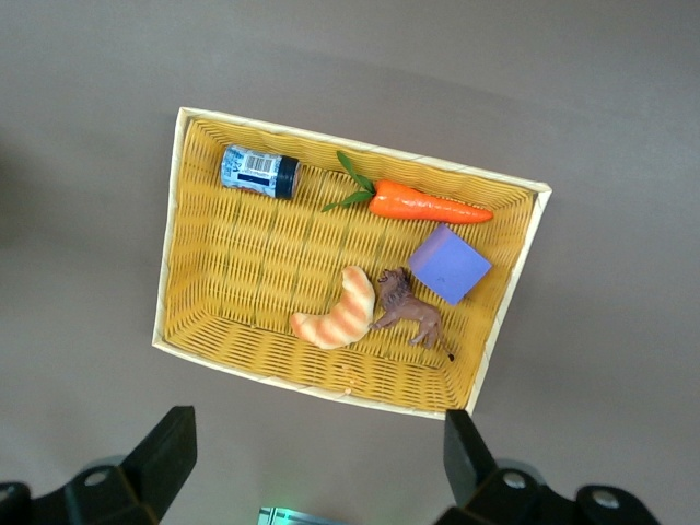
how far is the yellow basket located at (252, 259) off the gripper line vertically in the hand cam -> up: 2.3 centimetres
The yellow basket located at (252, 259) — left of the gripper or not? True or false? -> true
How far forward is the yellow basket located at (252, 259), measured from the fingertips along where the gripper points? -> 36.5 centimetres
